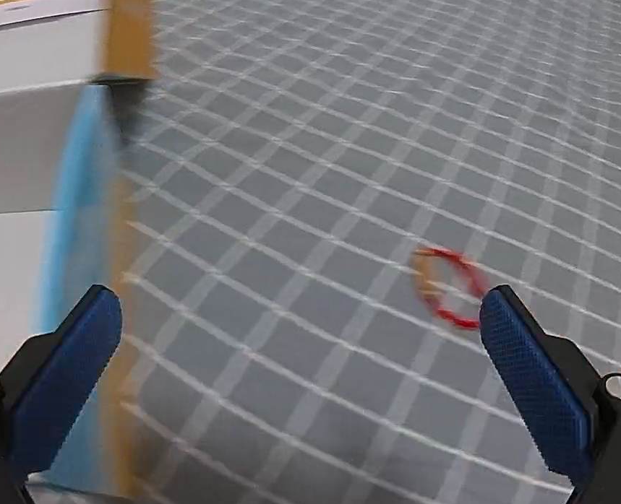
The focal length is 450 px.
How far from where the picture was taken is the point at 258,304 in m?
0.301

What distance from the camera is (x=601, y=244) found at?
35.4cm

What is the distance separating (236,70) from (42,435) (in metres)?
0.474

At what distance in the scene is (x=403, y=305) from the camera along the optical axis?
0.307m

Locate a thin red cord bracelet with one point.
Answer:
(446, 287)

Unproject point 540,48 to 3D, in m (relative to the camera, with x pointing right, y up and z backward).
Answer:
(0.363, 0.301, -0.572)

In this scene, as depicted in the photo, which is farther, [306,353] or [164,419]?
[306,353]

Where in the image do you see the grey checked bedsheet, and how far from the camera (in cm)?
(438,74), 50.2 cm

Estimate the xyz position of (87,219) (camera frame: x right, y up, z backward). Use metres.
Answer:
(-0.119, 0.013, -0.216)

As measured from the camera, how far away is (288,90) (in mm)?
457

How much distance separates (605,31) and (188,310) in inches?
32.17

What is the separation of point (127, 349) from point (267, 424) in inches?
4.05

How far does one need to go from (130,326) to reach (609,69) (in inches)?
29.06

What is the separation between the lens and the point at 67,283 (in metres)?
0.179

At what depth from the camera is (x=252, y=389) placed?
0.266 m

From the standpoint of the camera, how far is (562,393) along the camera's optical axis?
0.237ft

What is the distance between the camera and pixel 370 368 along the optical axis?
279mm

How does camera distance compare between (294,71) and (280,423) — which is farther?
(294,71)

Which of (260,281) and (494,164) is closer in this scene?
(260,281)
